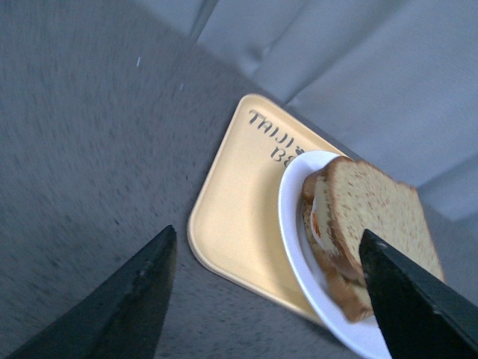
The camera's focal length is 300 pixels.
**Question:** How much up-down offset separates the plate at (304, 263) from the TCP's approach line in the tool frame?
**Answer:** down: 11 cm

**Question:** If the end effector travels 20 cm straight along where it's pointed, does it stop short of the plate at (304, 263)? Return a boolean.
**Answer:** false

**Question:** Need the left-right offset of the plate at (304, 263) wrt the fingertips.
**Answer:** right: 4 cm

